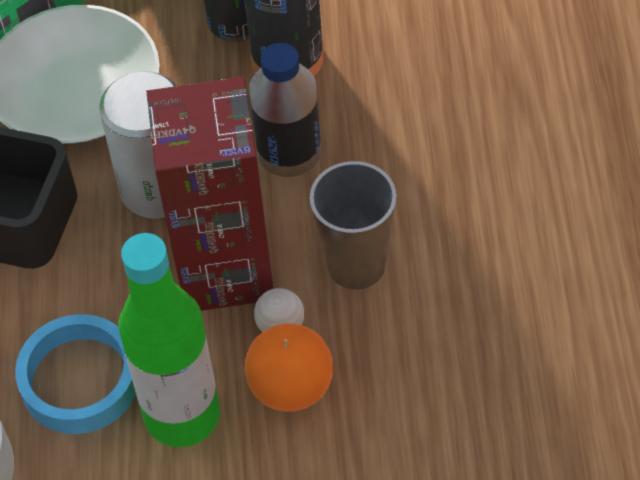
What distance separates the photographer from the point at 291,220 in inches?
58.12

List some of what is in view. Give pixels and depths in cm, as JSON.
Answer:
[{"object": "bowl", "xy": [68, 69], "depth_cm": 157.1}]

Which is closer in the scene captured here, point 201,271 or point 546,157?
point 201,271

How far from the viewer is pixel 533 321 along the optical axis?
141.3 centimetres

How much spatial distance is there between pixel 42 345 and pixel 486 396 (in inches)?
13.85

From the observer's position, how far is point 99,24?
5.174 feet

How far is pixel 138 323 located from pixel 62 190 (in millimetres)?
257

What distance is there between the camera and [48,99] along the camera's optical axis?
1.553 meters

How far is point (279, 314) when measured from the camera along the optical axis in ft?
4.541

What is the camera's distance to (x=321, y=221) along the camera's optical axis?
4.446ft

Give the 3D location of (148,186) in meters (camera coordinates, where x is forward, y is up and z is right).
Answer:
(1.439, 0.043, -0.139)

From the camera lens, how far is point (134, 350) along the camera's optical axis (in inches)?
49.32

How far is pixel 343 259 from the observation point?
1.392 metres

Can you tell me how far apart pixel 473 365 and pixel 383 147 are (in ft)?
0.736

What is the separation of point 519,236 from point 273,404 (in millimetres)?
261

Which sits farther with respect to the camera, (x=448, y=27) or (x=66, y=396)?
(x=448, y=27)

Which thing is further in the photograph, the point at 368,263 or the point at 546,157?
the point at 546,157

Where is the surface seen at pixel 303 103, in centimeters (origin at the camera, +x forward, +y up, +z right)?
(142.9, 11.0, -1.3)
